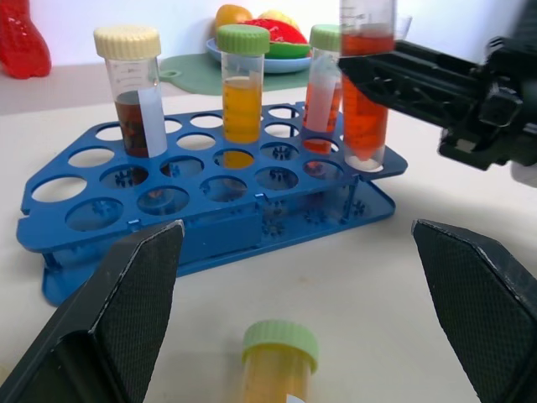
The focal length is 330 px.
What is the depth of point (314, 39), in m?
0.237
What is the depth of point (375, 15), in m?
0.171
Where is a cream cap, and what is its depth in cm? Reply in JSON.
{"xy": [127, 43], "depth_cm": 17.9}
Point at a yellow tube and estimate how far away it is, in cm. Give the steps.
Pixel: (275, 364)
Endpoints: (242, 361), (316, 361)
Apparent size = 316 - 242 = 74 px
True size ≈ 3.3 cm
Distance = focal length · true size / apparent size = 330 · 3.3 / 74 = 14.7 cm
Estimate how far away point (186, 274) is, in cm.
20.1
